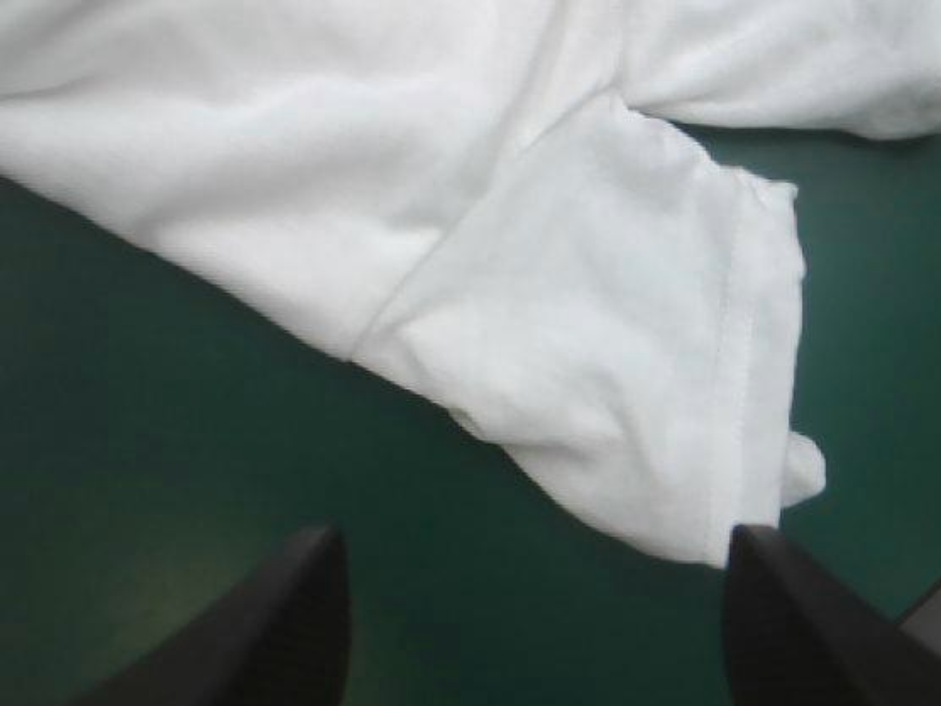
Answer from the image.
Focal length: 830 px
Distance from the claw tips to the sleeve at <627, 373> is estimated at 99mm.
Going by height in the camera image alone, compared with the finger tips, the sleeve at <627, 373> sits higher.
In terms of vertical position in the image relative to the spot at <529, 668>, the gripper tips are further up.
